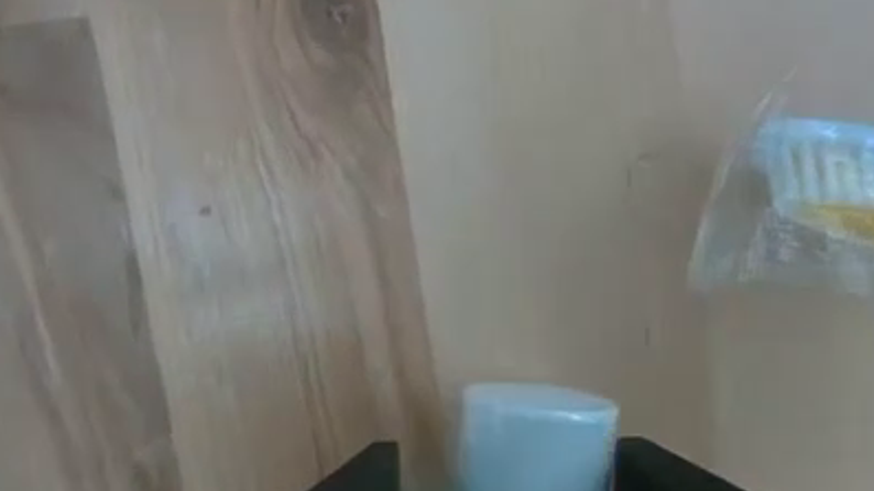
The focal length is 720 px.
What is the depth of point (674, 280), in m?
0.11
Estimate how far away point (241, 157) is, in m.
0.11
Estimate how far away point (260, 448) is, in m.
0.12
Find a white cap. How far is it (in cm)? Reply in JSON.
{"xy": [536, 428], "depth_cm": 10.2}
